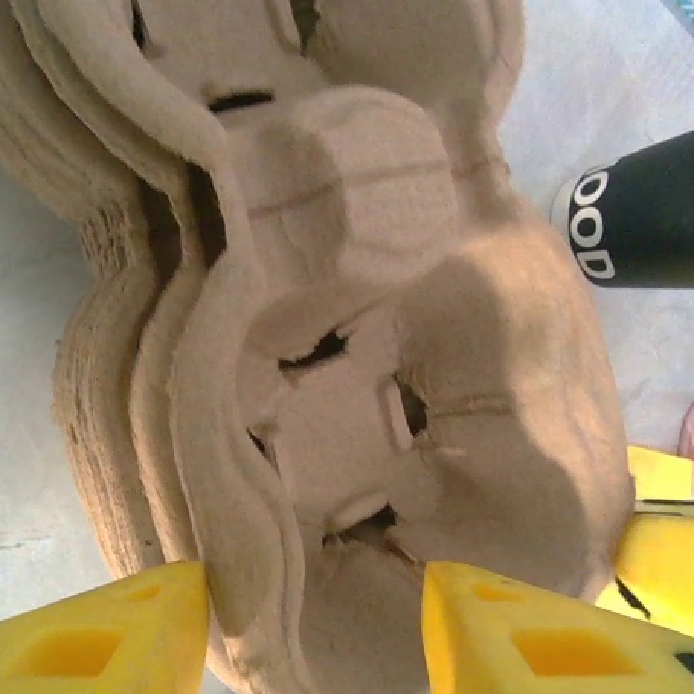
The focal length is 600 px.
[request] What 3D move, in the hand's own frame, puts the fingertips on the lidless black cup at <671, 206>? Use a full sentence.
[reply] Using the gripper's own axes, the move from the fingertips to the lidless black cup at <671, 206> is 16.2 centimetres right, 2.0 centimetres up and 20.4 centimetres forward.
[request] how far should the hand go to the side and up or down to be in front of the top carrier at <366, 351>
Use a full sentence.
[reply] Lining up the fingers on the top carrier at <366, 351> means moving them 1.2 centimetres right and 1.7 centimetres up.
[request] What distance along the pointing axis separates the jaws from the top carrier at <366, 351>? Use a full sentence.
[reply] The top carrier at <366, 351> lies ahead of the gripper tips, along the gripper axis, by 5.4 centimetres.
